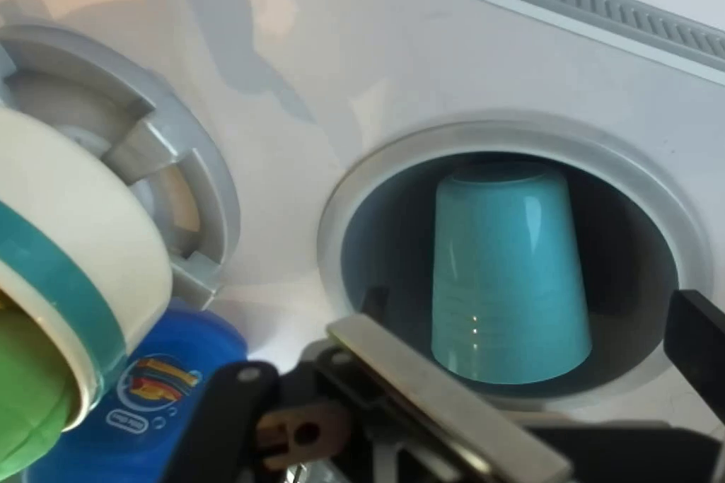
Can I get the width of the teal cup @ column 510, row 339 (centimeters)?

6.3

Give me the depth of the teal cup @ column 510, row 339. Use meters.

0.220

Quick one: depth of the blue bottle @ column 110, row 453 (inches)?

8.7

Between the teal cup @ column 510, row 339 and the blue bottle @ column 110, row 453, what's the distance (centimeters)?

17.7

